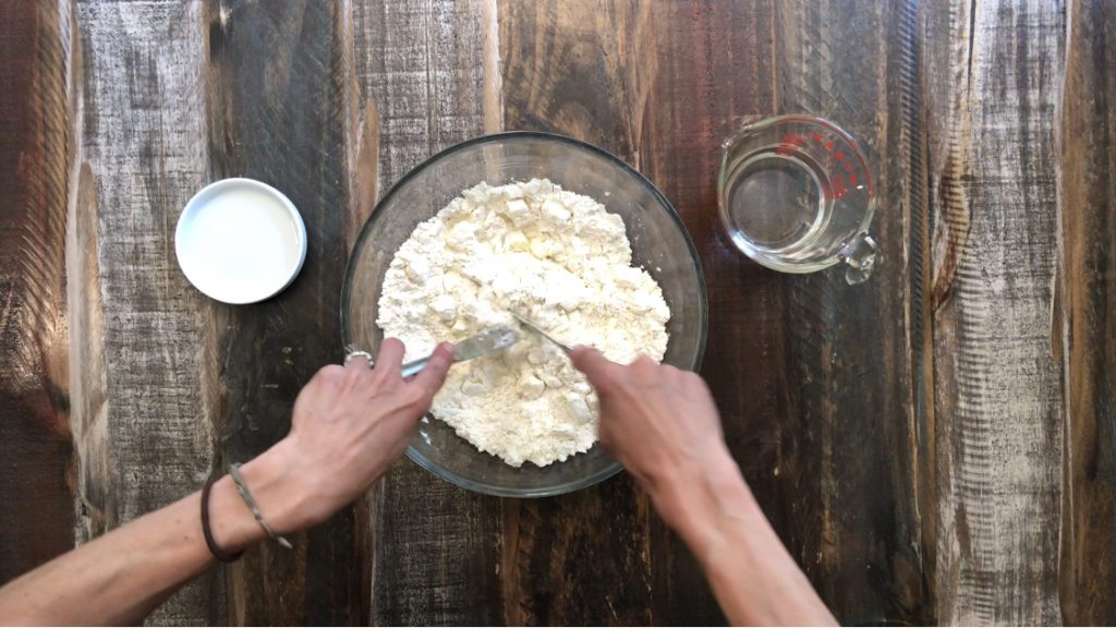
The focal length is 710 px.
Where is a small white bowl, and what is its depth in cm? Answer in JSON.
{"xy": [240, 240], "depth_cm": 51.8}
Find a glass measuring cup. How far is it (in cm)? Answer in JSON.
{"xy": [798, 195], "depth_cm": 53.4}
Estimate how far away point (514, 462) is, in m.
0.480
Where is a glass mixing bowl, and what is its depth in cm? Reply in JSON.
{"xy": [506, 169], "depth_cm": 49.8}
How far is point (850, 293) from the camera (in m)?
0.524
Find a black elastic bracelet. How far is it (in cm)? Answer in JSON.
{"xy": [206, 530], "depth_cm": 40.4}
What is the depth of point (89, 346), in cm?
52.8
